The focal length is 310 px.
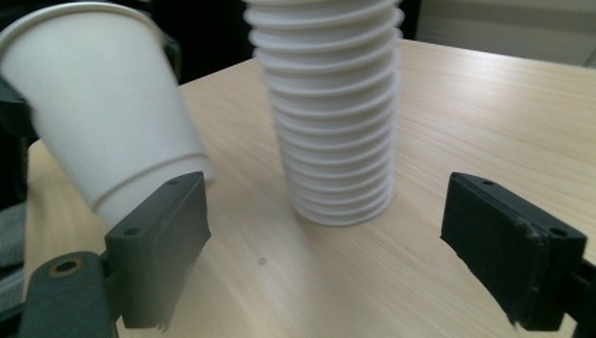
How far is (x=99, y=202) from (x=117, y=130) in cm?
3.4

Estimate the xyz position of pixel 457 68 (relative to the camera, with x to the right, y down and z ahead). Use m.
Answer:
(0.223, -0.140, 0.423)

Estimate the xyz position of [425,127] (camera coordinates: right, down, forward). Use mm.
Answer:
(135, -43, 321)

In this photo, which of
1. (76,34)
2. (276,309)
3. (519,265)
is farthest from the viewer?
(276,309)

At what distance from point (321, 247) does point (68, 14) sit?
0.192 meters

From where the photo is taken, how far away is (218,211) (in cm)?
26.6

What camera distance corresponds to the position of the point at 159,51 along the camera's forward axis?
164 millimetres

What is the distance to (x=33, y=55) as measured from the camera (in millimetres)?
132

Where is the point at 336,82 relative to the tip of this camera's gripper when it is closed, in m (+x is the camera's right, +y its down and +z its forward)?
(0.012, -0.053, 0.052)

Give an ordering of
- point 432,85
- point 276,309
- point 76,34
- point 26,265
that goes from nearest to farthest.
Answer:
1. point 76,34
2. point 276,309
3. point 26,265
4. point 432,85

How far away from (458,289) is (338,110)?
128 millimetres

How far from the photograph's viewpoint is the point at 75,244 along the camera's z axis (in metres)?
0.259

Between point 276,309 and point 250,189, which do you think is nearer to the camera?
point 276,309

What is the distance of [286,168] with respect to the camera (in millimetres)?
231

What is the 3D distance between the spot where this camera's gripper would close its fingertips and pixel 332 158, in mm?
85

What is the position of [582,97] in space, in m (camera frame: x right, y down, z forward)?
(0.302, -0.075, 0.321)

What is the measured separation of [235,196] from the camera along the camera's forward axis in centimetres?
27.9

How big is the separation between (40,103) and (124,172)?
0.048 m

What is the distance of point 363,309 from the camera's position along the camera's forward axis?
0.180 meters

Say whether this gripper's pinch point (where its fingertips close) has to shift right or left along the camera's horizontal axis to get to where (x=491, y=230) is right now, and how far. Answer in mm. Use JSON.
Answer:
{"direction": "right", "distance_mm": 35}

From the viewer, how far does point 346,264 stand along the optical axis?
0.206m

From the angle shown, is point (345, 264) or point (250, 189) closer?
point (345, 264)

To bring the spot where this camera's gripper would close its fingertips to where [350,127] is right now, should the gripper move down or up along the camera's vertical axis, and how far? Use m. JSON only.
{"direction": "up", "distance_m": 0.031}

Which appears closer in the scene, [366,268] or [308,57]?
[308,57]

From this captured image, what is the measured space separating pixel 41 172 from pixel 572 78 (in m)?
0.641

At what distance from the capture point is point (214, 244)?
0.237 meters

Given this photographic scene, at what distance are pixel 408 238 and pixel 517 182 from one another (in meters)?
0.108
